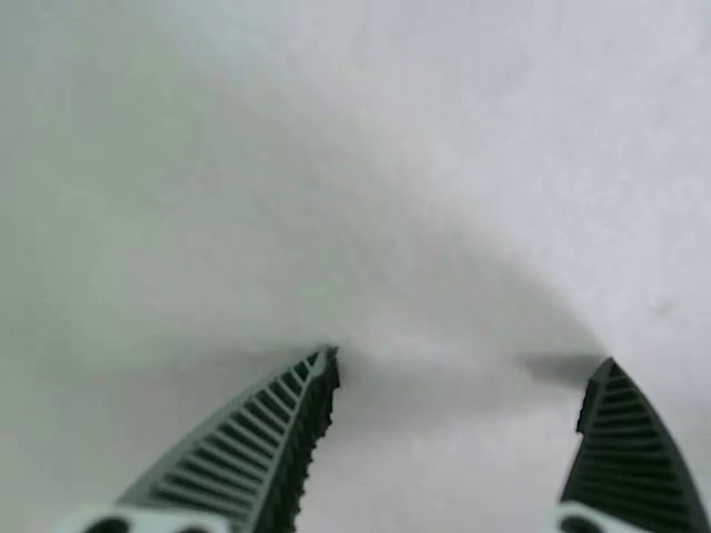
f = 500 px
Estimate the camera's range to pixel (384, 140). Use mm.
Its depth is about 108mm.
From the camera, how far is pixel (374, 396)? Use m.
Estimated at 0.135m.
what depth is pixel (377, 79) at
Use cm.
About 10.5cm from the camera.
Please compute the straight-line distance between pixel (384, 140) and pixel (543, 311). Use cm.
Just about 5.7cm.
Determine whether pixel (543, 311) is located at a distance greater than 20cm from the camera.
No
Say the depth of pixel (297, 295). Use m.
Its depth is about 0.125m.
